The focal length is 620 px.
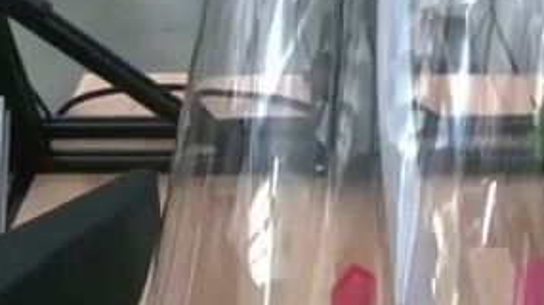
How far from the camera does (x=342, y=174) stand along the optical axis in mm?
100

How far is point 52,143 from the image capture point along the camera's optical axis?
0.733m

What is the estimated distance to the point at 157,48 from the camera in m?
2.155

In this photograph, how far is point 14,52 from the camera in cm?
62.1

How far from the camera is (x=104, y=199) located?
0.309 ft

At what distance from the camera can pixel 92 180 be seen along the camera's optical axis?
71.4 centimetres

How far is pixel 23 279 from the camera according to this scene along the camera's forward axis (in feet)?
0.235

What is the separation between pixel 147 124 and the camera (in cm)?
74.2

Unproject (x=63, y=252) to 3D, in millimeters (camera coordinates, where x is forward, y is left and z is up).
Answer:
(79, 25, -12)

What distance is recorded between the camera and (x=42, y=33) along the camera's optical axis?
59.3cm

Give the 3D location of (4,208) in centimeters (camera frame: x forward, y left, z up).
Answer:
(65.5, 26.9, -5.5)
